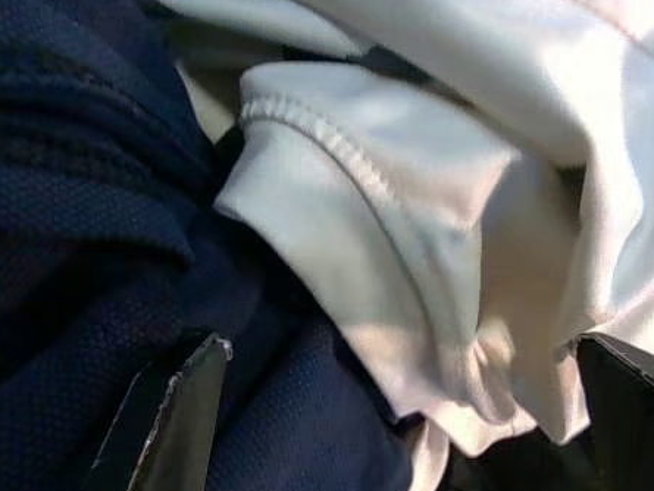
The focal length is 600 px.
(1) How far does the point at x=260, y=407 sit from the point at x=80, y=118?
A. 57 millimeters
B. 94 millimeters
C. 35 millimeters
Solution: A
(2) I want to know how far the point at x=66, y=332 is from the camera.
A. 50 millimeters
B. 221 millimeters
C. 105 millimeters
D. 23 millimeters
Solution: C
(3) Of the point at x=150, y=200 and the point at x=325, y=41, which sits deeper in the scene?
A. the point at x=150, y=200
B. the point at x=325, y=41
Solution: B
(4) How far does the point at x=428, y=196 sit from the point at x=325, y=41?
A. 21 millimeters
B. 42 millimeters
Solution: B
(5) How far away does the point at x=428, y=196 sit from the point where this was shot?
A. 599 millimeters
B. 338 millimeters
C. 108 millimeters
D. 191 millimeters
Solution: C
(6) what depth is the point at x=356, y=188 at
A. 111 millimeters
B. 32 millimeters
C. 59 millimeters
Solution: A
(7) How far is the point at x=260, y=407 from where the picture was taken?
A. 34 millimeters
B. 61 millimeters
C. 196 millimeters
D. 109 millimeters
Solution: D
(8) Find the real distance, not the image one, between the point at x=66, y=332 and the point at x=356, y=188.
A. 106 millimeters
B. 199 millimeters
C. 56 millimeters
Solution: C
